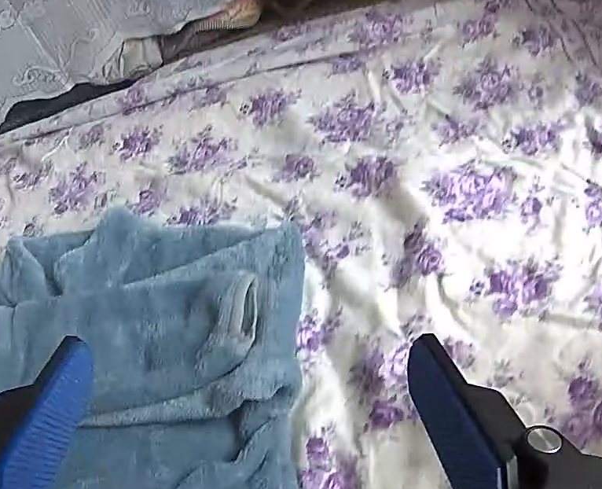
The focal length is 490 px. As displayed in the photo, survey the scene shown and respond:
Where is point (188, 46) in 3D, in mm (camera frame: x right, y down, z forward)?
(-167, -298, 673)

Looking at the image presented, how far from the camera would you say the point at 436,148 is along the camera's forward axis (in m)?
0.411

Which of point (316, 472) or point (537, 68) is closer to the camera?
point (316, 472)

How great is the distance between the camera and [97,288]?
37.5cm

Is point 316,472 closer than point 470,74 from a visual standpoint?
Yes

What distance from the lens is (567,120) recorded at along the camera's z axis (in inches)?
15.60

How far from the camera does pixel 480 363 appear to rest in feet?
0.873

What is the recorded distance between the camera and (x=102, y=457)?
0.842 ft

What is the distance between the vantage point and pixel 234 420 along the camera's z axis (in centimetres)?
26.2

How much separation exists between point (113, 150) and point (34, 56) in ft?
0.926

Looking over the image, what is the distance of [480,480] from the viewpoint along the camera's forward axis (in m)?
0.074

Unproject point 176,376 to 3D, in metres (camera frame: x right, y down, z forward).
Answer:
(-0.072, 0.079, 0.271)

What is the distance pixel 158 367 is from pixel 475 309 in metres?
0.199

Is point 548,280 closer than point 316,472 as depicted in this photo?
No

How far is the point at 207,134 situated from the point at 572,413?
1.424ft

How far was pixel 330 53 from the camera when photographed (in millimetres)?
513

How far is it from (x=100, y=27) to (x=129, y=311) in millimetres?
501
